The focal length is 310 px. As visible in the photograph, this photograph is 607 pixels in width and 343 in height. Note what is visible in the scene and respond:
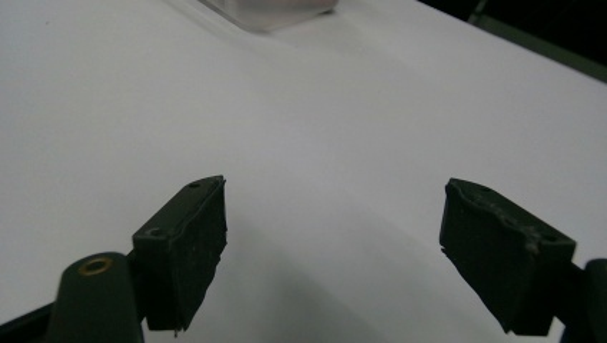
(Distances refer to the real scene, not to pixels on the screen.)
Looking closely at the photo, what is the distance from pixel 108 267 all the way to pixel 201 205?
24 millimetres

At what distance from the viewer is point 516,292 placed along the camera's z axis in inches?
2.71

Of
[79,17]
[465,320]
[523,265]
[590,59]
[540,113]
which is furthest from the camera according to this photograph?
[590,59]

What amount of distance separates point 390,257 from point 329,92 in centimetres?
13.1

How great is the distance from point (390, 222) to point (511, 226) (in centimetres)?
9.3

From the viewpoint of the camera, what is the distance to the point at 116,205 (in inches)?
5.51

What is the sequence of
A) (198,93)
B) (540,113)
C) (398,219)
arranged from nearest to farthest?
(398,219) < (198,93) < (540,113)

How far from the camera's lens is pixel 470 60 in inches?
12.47

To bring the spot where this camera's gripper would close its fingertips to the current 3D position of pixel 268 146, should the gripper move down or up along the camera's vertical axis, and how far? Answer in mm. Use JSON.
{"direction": "up", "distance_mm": 21}

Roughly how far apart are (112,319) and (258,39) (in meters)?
0.252

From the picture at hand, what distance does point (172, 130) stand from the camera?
17.6cm

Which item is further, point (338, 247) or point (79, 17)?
point (79, 17)

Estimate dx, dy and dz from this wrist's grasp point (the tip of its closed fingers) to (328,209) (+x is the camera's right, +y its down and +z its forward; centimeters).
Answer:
(0.4, 1.3, 4.9)

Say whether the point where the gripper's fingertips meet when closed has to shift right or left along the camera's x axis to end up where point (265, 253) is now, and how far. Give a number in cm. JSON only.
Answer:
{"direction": "left", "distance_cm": 2.5}

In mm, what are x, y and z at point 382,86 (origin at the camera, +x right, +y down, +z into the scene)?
(64, -69, 251)

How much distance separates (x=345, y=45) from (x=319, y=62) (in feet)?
0.154

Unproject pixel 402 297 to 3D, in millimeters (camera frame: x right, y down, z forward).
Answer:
(44, 56, 136)

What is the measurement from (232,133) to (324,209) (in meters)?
0.071

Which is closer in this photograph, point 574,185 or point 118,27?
point 574,185

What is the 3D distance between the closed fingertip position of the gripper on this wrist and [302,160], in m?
0.069

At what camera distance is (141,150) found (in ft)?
0.533

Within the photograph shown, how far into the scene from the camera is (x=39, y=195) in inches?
5.36

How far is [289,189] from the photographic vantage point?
0.164 metres

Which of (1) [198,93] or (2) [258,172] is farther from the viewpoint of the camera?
(1) [198,93]

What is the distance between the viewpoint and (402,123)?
0.222 meters

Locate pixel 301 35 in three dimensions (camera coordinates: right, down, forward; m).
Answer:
(-0.002, -0.124, 0.282)

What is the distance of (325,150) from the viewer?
0.619 ft
